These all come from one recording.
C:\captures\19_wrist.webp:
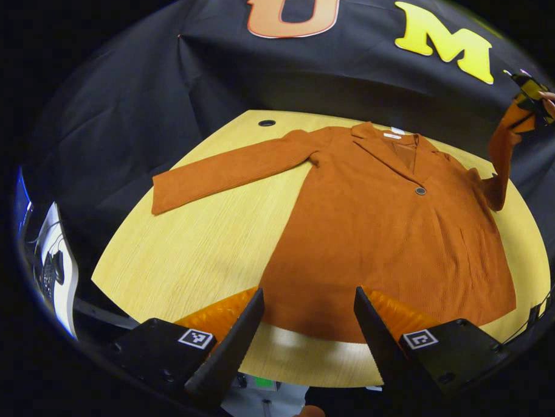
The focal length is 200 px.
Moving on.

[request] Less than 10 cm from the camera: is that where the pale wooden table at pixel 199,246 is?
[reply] no
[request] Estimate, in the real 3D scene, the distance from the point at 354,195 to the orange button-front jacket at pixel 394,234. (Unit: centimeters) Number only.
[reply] 10.1
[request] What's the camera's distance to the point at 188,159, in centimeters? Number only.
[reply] 42.9
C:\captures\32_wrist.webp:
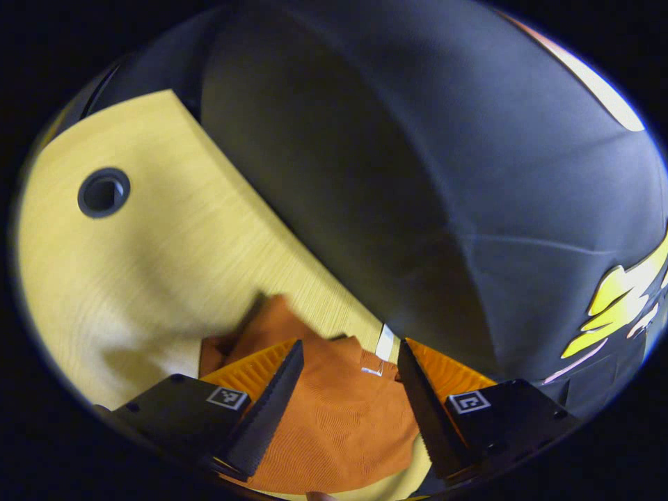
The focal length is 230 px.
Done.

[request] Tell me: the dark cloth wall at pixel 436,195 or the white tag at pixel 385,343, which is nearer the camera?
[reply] dark cloth wall
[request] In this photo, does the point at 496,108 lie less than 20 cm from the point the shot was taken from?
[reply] yes
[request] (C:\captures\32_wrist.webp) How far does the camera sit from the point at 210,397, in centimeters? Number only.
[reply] 5.4
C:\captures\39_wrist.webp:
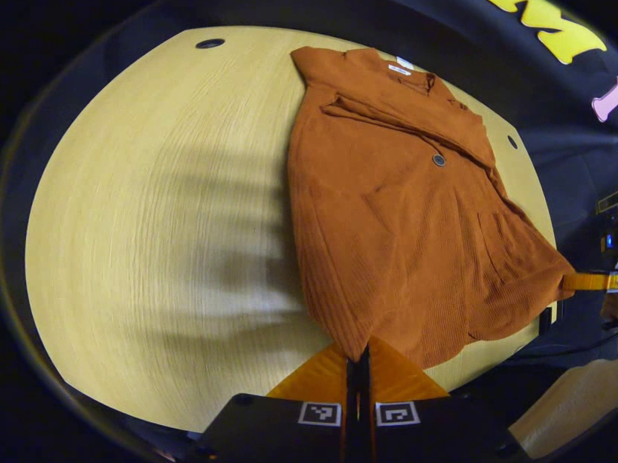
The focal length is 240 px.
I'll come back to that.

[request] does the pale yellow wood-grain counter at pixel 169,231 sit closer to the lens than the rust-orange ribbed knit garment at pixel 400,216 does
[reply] yes
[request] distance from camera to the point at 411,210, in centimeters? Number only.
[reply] 25.2
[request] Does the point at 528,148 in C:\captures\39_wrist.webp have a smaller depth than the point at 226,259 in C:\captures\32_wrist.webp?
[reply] no
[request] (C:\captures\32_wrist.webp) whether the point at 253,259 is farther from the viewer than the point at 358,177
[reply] yes
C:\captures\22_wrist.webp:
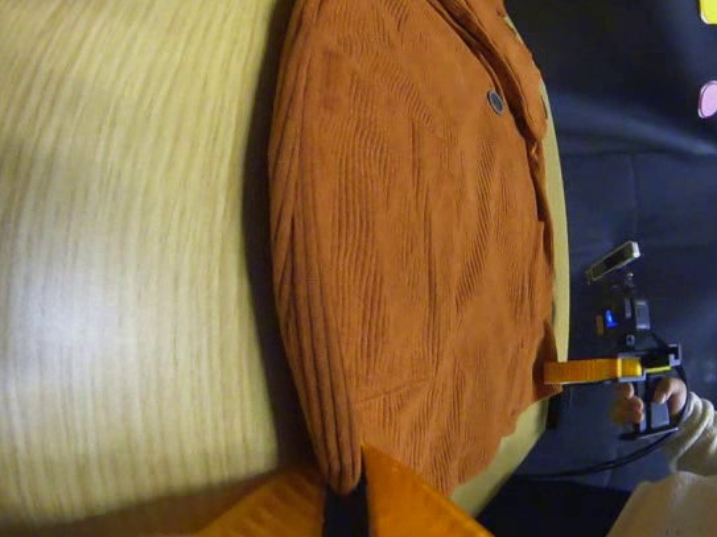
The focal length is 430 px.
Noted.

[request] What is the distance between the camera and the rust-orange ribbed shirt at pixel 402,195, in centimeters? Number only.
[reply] 16.8
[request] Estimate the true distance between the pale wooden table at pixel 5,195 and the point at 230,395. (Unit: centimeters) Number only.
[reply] 7.7
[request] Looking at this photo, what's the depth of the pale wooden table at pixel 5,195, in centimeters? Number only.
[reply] 6.0
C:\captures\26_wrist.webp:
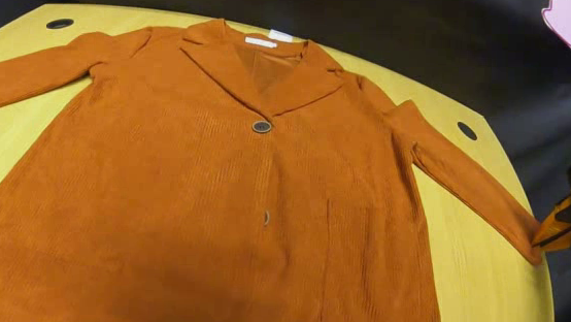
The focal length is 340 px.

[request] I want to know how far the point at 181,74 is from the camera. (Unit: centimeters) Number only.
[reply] 42.5
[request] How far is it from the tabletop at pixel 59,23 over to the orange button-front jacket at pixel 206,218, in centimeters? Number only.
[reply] 55.9
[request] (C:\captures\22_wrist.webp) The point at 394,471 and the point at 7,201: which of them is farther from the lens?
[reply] point at 394,471
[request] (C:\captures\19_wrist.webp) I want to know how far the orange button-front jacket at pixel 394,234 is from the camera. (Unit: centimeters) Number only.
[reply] 24.7
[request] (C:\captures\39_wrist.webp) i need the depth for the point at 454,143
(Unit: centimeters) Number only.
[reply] 30.6
